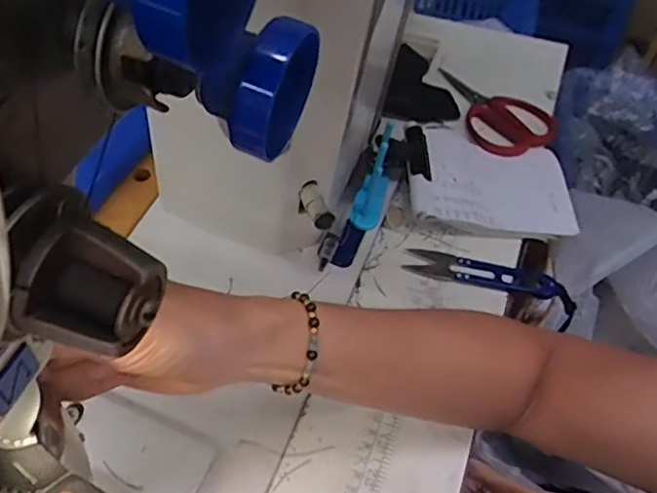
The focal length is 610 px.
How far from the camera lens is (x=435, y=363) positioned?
1.047 ft

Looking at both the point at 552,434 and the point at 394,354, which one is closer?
the point at 394,354

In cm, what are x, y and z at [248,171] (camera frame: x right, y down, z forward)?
(-5.4, -5.0, 40.9)

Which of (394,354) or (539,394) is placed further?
(539,394)

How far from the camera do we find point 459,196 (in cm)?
51.6

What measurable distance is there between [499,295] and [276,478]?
8.76 inches

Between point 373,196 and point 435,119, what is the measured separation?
0.495ft

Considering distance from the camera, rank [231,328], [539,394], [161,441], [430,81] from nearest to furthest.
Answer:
1. [231,328]
2. [539,394]
3. [161,441]
4. [430,81]

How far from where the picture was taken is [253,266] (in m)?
0.466

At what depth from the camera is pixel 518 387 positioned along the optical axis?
13.47 inches

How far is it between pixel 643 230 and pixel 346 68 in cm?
47.1

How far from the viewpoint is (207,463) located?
383 millimetres

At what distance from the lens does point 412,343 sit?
0.323 meters

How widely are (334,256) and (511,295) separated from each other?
144 millimetres

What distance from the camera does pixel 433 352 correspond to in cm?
32.4

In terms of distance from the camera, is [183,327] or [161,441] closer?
[183,327]

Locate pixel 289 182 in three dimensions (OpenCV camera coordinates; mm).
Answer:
(-27, -44, 413)

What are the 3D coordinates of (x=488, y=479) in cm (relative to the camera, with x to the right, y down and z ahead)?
(17.0, 24.7, 64.1)

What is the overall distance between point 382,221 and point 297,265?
90 millimetres

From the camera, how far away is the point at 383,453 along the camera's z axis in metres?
0.399

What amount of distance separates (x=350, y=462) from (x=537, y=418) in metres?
0.123

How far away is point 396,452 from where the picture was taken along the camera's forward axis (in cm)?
40.0

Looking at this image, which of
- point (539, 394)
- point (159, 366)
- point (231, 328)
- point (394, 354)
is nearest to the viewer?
point (159, 366)
